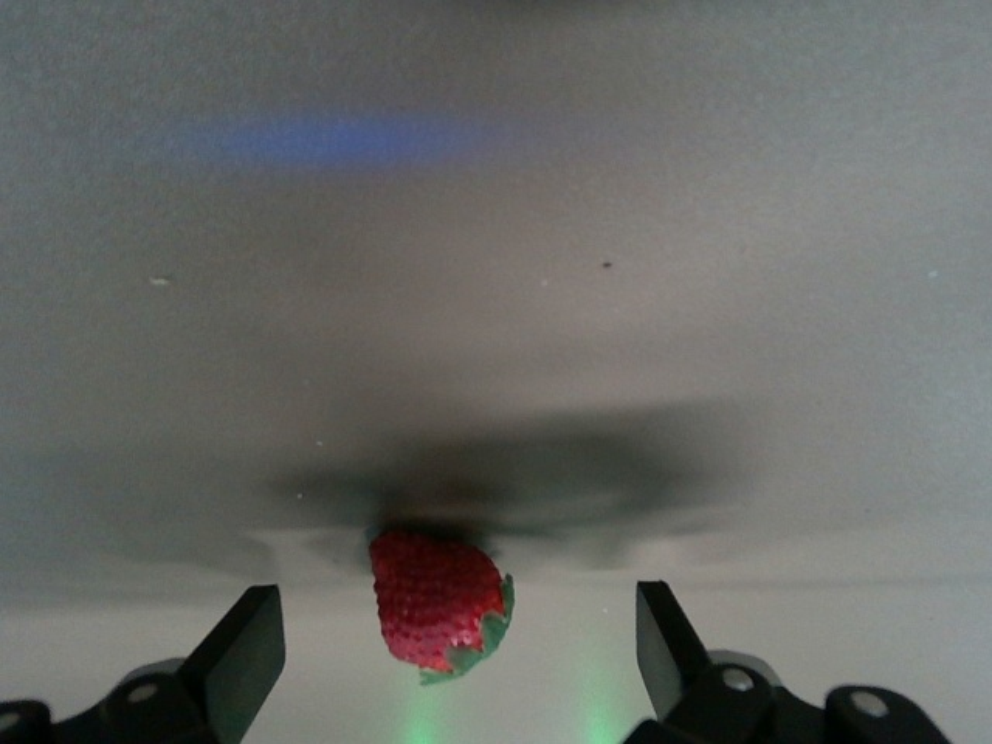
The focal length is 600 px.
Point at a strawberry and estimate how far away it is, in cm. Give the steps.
Position in the image: (445, 600)
Edge pixels: (436, 538), (456, 677)
Size in the image = sqrt((456 - 436)^2 + (677 - 538)^2) = 140 px
Physical size ≈ 3.4 cm
Distance = focal length * physical size / size in the image = 600 * 3.4 / 140 = 14.6 cm
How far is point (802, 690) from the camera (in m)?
0.25
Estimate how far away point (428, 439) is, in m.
0.13
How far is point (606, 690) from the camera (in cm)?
24.1
